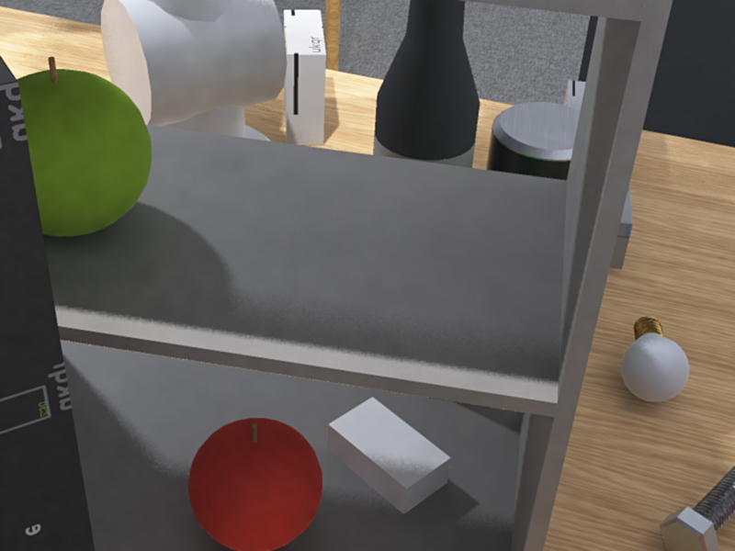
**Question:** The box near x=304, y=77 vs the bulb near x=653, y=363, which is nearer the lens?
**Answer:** the bulb

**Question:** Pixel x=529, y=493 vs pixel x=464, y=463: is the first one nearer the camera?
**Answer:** yes

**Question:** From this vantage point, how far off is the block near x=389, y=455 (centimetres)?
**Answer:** approx. 54.5 cm

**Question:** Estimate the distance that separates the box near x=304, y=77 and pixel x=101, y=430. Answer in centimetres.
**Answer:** approx. 33.9 cm

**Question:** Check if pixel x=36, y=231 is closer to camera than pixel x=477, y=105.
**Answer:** yes

